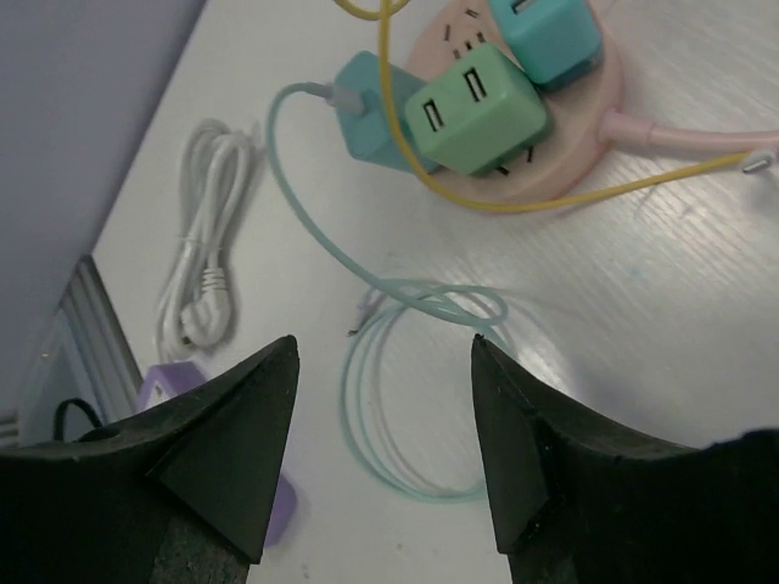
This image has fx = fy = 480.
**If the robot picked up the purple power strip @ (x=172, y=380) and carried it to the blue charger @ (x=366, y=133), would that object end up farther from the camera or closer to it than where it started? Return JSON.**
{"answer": "closer"}

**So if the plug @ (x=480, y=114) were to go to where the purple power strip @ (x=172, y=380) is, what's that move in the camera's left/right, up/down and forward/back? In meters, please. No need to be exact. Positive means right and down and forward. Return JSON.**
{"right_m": -0.20, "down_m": 0.13, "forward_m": 0.19}

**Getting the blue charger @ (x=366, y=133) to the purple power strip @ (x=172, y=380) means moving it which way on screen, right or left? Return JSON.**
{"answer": "left"}

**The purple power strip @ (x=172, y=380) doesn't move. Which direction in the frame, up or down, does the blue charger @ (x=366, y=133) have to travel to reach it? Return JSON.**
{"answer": "down"}

